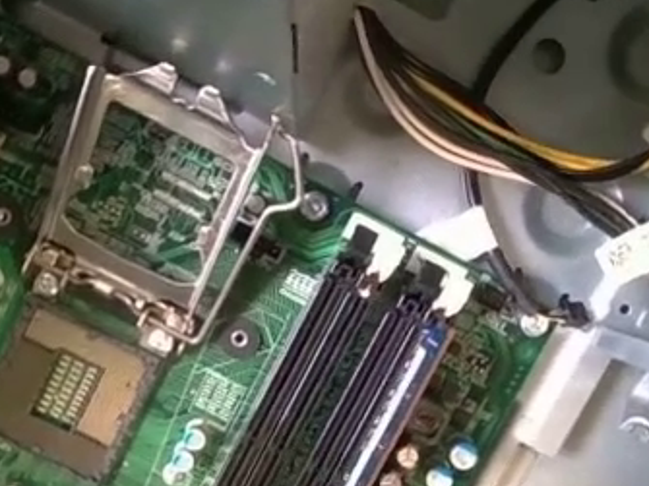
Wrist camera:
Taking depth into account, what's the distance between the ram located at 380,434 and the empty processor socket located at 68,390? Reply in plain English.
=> Between the ram located at 380,434 and the empty processor socket located at 68,390, the distance is 0.092 meters.
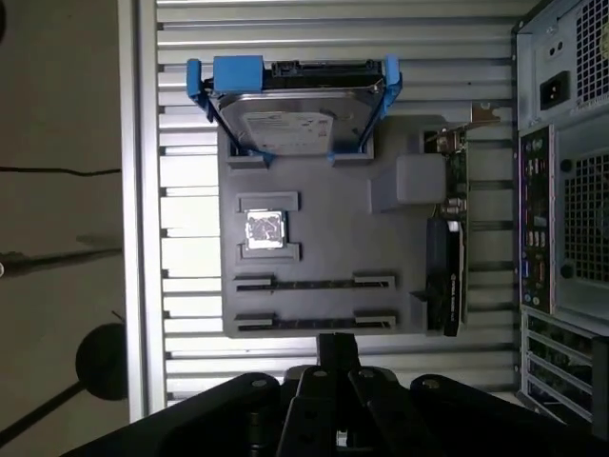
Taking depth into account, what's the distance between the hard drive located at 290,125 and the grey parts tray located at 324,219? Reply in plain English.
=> Between the hard drive located at 290,125 and the grey parts tray located at 324,219, the distance is 0.117 meters.
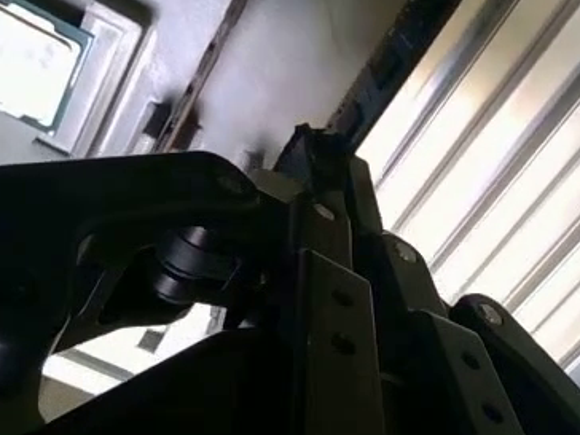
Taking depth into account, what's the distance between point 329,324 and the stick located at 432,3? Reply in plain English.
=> Between point 329,324 and the stick located at 432,3, the distance is 0.094 meters.
